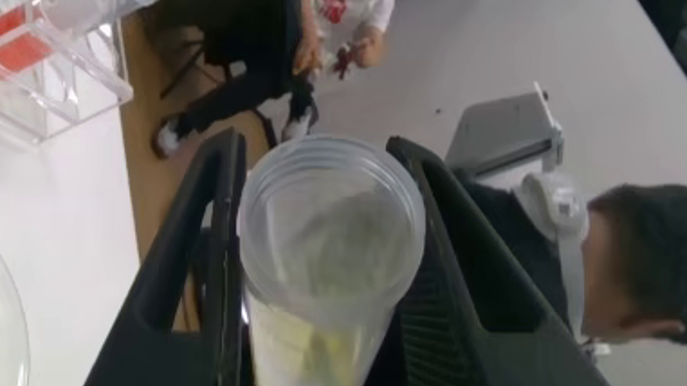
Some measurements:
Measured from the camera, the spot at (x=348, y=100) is 355.3 cm away.
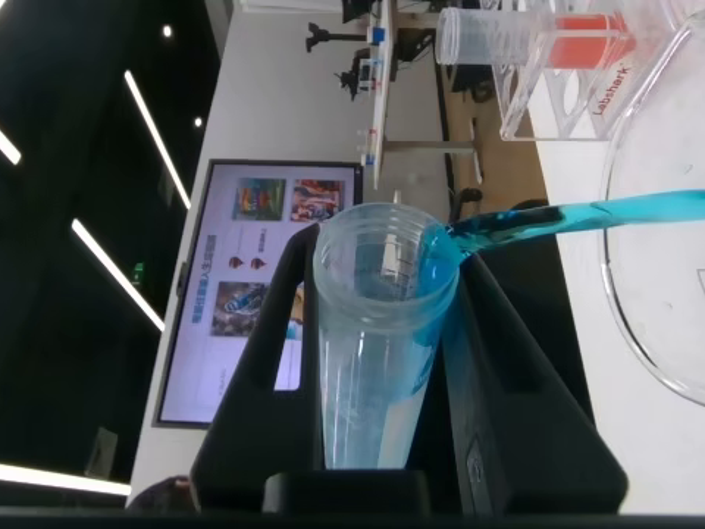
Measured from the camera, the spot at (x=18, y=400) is 394.2 cm away.
